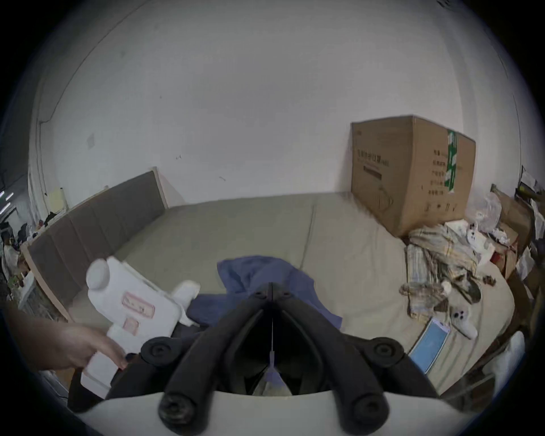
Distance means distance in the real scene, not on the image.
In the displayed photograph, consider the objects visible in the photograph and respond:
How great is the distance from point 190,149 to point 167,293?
989 millimetres

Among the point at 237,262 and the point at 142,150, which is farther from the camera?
the point at 142,150

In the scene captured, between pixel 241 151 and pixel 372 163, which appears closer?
pixel 372 163

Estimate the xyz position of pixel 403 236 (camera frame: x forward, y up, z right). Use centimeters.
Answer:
(53.6, -7.6, 55.6)

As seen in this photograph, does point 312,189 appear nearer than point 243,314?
No

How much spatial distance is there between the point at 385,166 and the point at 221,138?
990mm

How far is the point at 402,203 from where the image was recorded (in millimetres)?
501

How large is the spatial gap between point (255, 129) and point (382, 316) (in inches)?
43.80

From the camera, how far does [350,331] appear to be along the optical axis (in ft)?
0.917

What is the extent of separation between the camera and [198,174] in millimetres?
1101

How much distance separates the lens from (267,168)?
1059mm

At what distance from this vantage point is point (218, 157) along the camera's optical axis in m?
1.039

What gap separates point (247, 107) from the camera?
34.45 inches

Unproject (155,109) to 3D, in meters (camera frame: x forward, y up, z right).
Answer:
(0.853, 0.859, -0.919)

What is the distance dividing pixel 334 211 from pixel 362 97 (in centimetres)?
81.8

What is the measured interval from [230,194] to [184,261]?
2.260 ft

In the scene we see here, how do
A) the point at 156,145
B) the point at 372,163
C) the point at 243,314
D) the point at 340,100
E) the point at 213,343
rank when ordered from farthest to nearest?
1. the point at 156,145
2. the point at 340,100
3. the point at 372,163
4. the point at 243,314
5. the point at 213,343

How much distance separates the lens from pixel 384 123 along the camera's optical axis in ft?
1.703

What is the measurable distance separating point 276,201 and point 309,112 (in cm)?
62.2

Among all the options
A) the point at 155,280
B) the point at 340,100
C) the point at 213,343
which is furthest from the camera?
the point at 340,100

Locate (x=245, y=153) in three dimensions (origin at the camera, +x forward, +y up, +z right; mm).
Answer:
(1018, 435, -181)

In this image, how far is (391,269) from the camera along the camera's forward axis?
1.344ft

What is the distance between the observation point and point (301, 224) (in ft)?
2.402
